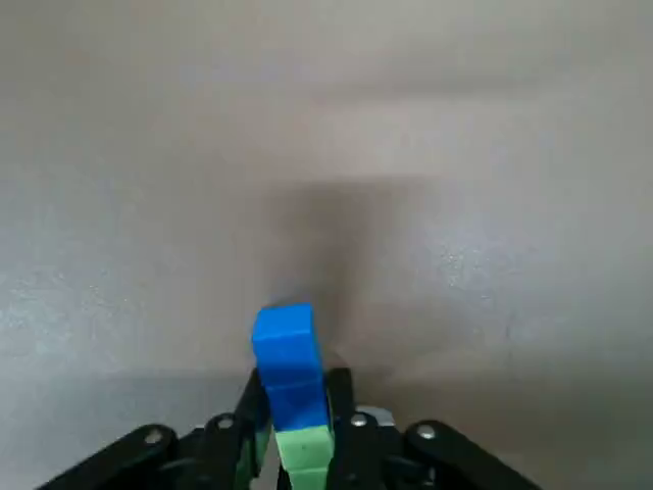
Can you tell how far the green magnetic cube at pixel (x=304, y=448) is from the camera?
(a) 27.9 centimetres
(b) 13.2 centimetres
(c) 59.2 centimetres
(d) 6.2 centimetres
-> b
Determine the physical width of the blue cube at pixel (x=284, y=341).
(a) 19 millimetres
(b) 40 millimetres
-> a
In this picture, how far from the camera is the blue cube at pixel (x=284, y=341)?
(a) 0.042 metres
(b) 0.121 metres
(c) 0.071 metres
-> b
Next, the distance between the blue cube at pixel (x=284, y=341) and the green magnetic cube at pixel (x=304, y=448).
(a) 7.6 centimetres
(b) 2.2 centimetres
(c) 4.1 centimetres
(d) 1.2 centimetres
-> c
